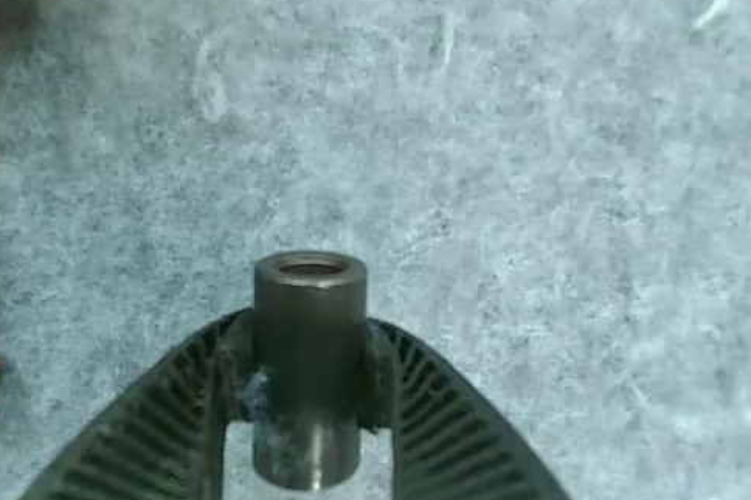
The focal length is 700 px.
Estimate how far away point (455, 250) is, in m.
0.154
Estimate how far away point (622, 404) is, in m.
0.150
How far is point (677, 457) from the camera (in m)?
0.149
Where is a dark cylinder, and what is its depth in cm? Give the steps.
Position in the image: (309, 294)
Endpoints: (303, 488), (311, 252)
Span in pixels = sqrt((311 - 303)^2 + (488 - 252)^2) = 236 px
True span: about 3.8 cm
Distance = focal length * true span / span in pixels = 700 * 3.8 / 236 = 11.3 cm
